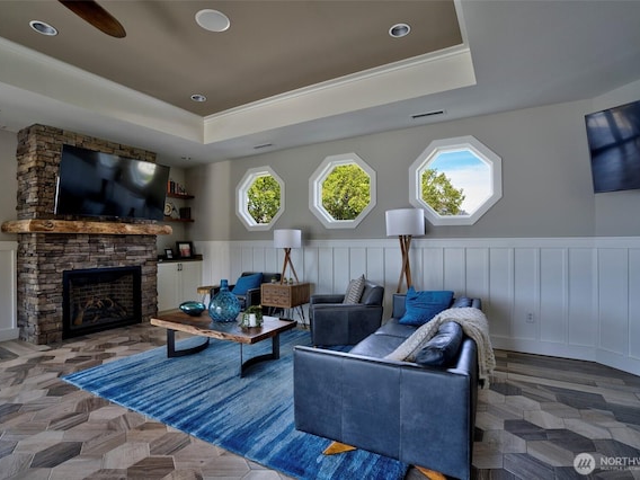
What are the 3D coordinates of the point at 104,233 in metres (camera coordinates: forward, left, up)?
(4.63, 2.99, 0.09)

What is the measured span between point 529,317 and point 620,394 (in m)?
1.07

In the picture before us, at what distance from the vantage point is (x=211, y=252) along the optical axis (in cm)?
616

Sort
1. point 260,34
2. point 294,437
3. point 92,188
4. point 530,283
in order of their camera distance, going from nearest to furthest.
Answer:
point 294,437, point 260,34, point 530,283, point 92,188

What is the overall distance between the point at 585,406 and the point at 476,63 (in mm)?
2809

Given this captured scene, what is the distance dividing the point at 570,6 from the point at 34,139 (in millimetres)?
5385

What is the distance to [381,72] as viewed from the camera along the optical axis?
11.6ft

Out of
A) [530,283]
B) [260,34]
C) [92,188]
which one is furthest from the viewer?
[92,188]

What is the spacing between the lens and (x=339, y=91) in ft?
12.5

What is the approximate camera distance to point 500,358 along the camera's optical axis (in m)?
3.55

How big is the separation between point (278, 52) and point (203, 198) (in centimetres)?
375

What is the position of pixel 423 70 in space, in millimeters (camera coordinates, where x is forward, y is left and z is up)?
(3333, -1019, 1678)

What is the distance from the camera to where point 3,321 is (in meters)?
4.14

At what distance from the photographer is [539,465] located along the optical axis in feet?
6.12

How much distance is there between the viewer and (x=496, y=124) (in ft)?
12.6

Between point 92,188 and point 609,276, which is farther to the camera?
point 92,188

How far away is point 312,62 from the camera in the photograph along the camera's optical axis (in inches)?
132

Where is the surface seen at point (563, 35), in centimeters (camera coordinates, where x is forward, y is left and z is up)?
(240, -173, 145)

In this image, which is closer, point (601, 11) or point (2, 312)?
point (601, 11)

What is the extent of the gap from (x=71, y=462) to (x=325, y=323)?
232 cm

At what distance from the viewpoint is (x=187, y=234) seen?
6544mm

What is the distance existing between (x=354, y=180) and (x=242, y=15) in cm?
260

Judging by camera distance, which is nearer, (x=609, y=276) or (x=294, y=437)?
(x=294, y=437)
